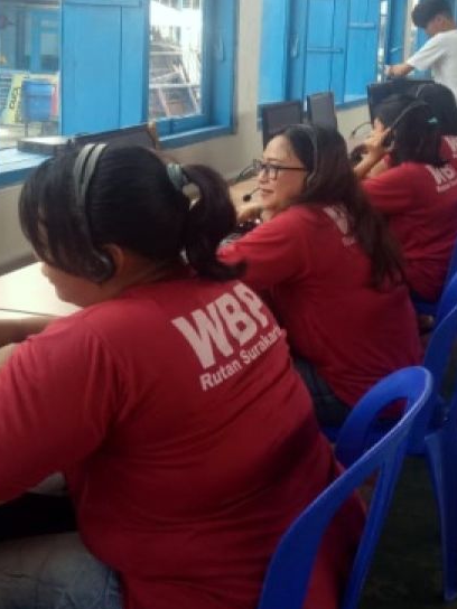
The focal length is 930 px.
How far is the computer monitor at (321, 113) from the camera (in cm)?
434.0
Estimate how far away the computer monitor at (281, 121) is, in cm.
367.0
